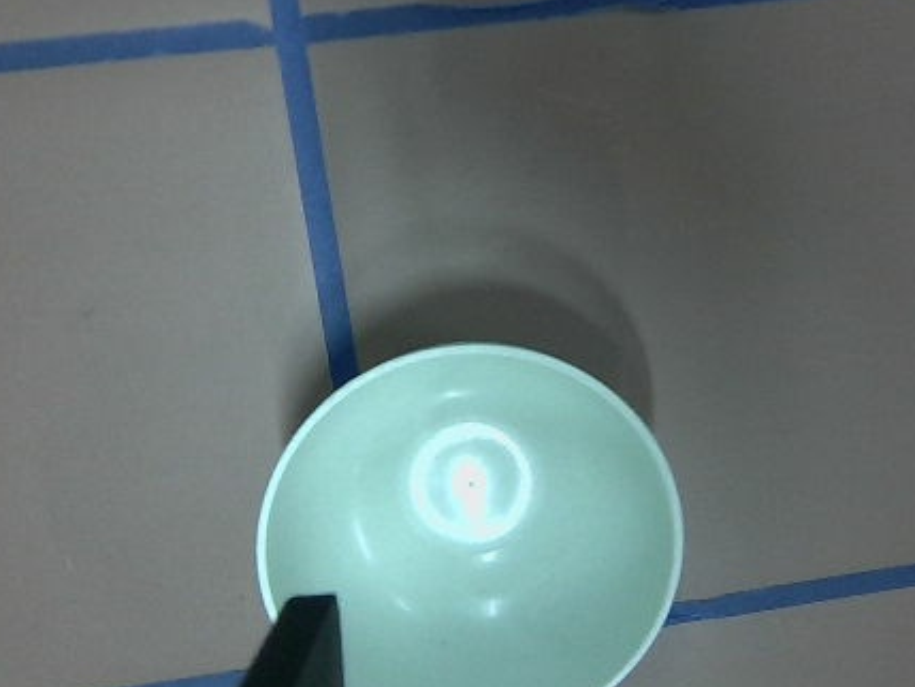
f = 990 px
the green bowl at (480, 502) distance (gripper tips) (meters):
0.203
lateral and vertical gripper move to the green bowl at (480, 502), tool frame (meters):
left: 0.043; down: 0.054
